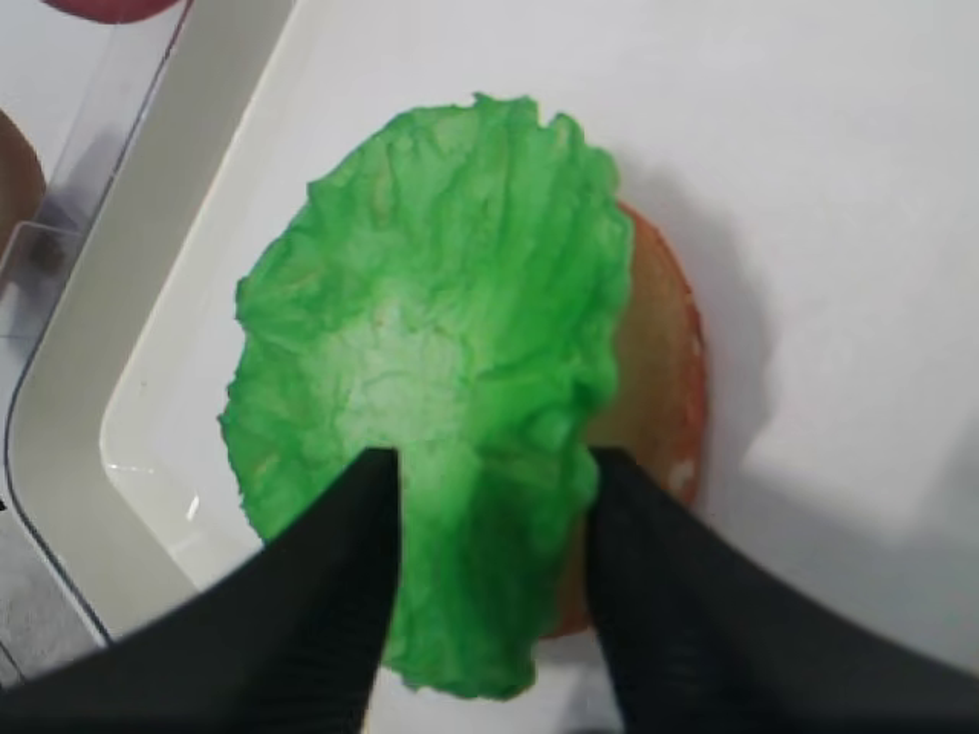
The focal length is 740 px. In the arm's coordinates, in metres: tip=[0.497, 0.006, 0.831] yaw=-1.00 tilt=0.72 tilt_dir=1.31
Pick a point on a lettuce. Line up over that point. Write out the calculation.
Lettuce: pixel (442, 367)
Going straight down, the gripper lands at: (491, 496)
Gap right in the picture ≈ -0.003 m
Gap up in the picture ≈ 0.020 m
Picture right, in the arm's axes = (cos(yaw), sin(yaw)) = (cos(-1.00), sin(-1.00)) = (0.540, -0.841)
Picture up, in the arm's axes = (-sin(yaw), cos(yaw)) = (0.841, 0.540)
Move = gap right × picture right + gap up × picture up = -0.003 × (0.540, -0.841) + 0.020 × (0.841, 0.540) = (0.015, 0.013) m
New position = tip + move = (0.497, 0.006) + (0.015, 0.013) = (0.512, 0.019) m
Distance to move = √(0.015² + 0.013²) = 0.01985 m
Lined up already (within 0.02 m)? 0.01985 < 0.02, so yes
